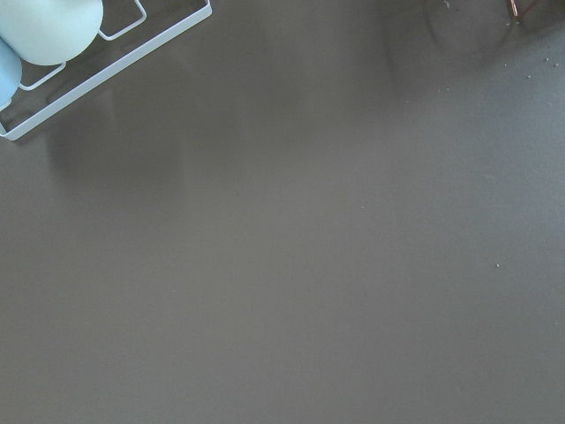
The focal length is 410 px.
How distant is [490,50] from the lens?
392 mm

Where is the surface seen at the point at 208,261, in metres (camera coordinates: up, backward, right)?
(-0.042, -0.372, -0.067)

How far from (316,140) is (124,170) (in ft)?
0.595

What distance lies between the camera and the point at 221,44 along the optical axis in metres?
0.395

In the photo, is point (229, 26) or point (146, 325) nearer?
point (146, 325)

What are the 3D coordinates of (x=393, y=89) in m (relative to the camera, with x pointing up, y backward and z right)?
(0.118, -0.388, 0.104)

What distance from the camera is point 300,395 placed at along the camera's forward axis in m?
0.356

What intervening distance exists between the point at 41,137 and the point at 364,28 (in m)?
0.324

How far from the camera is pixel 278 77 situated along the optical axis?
1.282 feet

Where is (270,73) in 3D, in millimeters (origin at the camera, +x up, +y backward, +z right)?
(134, -391, -12)

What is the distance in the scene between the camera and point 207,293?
1.210 feet

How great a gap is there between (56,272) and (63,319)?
42 mm

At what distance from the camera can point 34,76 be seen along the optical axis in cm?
38.7

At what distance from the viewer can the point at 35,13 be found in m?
0.273

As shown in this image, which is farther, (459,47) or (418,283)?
(459,47)

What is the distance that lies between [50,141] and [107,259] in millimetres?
125

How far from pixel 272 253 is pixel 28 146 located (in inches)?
9.88

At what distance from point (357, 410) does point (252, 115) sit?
0.280 metres

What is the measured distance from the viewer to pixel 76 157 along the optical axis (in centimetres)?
38.4

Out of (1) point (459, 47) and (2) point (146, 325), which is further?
(1) point (459, 47)

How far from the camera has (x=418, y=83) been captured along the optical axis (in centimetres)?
38.9
